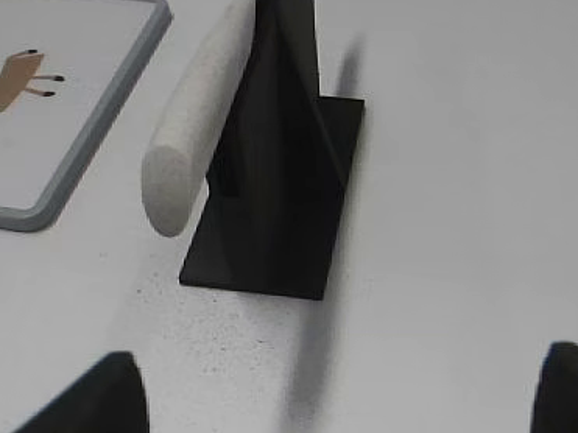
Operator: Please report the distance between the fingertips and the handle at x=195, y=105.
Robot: About 0.179 metres from the handle at x=195, y=105.
